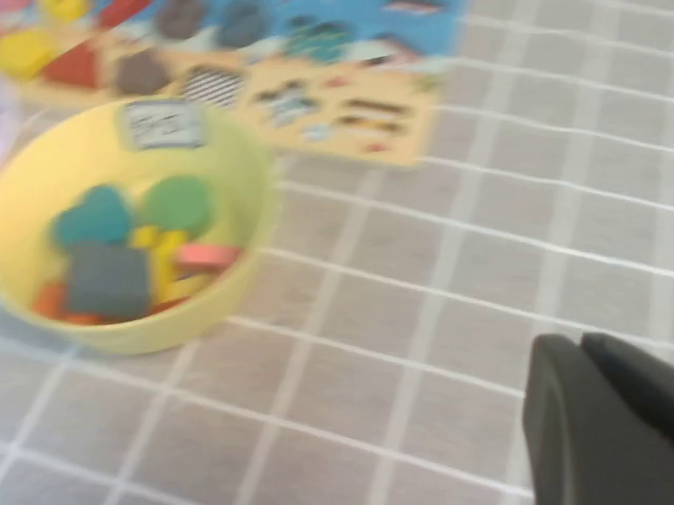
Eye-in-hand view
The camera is 251 millimeters above the table.
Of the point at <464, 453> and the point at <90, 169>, the point at <464, 453> is lower.
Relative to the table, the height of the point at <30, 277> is 17 millimeters.
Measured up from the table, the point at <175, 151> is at 21 millimeters.
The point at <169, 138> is 28 millimeters above the table.
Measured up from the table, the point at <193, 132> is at 32 millimeters.
